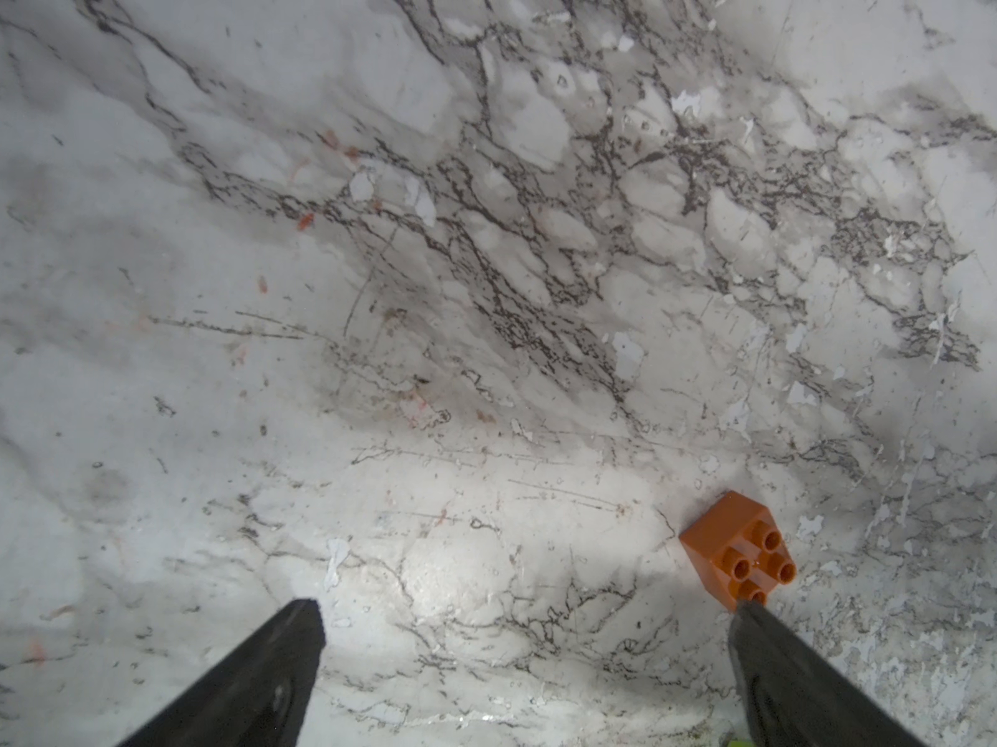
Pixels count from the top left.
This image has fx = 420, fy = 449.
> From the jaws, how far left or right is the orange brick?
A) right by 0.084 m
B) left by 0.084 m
A)
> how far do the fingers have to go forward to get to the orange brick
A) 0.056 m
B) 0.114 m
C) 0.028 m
A)
